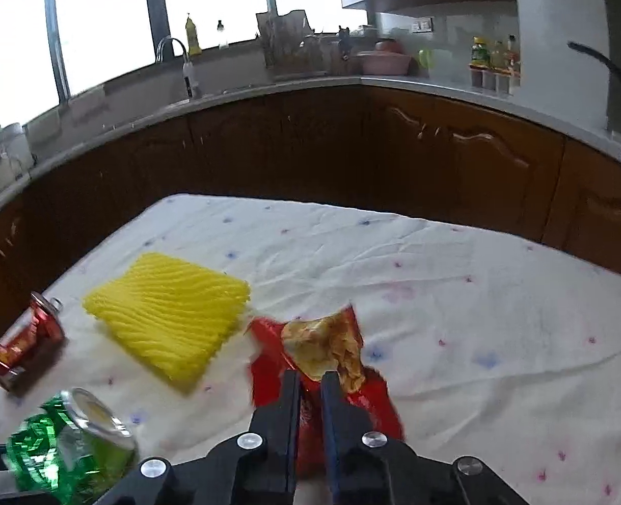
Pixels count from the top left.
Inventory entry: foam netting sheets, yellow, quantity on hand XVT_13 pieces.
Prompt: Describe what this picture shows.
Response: A gripper reaches toward a crumpled red wrapper on a table with a spotted white cloth, with crushed cans and a yellow textured piece nearby and a kitchen counter behind.

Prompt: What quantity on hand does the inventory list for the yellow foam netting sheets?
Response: XVT_13 pieces

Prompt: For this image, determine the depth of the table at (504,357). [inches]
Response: ~6.6 inches

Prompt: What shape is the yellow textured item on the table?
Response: It is roughly square with a bumpy surface.

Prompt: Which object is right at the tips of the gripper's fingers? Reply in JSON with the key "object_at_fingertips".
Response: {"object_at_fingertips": "crumpled red wrapper"}

